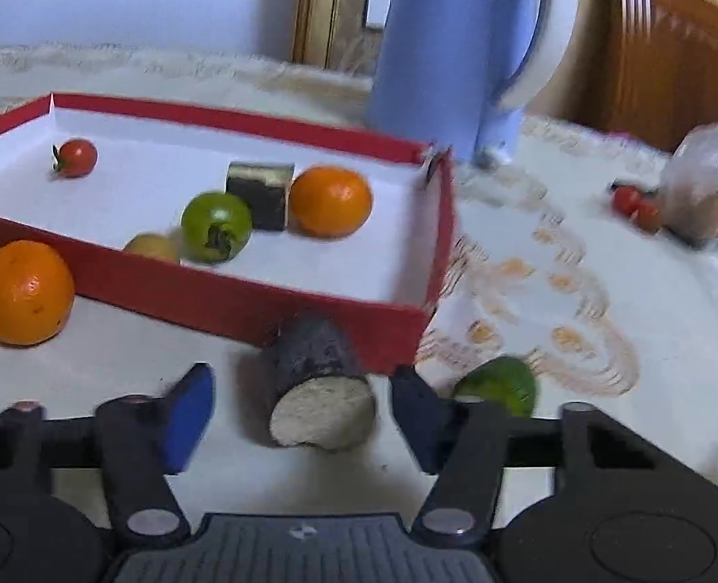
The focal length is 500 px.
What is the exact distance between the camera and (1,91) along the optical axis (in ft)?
1.431

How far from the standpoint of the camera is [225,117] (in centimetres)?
33.5

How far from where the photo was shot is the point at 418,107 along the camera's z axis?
405 millimetres

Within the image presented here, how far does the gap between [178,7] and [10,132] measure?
2.450 feet

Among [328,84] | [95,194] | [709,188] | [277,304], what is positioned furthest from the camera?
[328,84]

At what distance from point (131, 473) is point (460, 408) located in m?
0.063

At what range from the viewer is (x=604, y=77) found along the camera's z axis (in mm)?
897

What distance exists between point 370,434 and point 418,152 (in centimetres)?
21.7

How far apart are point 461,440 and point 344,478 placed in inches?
3.26

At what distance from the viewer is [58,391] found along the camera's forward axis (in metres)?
0.156

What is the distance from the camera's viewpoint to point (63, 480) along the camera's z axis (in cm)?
11.6

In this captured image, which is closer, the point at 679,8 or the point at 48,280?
the point at 48,280

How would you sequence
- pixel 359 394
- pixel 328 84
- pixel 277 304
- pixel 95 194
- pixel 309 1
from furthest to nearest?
pixel 309 1, pixel 328 84, pixel 95 194, pixel 277 304, pixel 359 394

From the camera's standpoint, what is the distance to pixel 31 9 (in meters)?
0.812

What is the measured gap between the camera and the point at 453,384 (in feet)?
0.655

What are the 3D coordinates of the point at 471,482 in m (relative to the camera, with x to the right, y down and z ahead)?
(0.017, 0.029, 0.070)

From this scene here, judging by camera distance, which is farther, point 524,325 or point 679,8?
point 679,8

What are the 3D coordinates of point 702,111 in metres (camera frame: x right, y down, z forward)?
(0.813, -0.392, 0.913)

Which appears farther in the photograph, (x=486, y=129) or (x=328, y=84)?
(x=328, y=84)

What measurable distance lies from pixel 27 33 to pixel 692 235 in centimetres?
125.3

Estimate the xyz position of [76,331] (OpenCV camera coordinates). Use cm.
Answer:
(-11.5, 1.8, 18.3)

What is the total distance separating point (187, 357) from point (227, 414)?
3.2 cm

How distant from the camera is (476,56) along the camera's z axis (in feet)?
1.216
